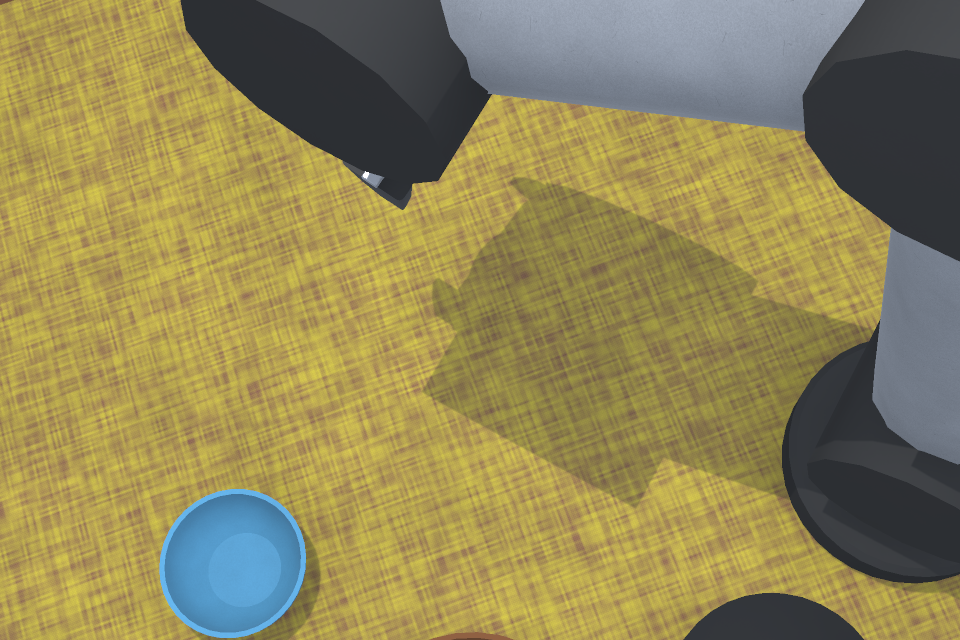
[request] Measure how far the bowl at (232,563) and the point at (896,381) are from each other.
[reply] 407 millimeters
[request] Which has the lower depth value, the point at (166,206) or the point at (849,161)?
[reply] the point at (849,161)
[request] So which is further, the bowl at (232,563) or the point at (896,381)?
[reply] the bowl at (232,563)
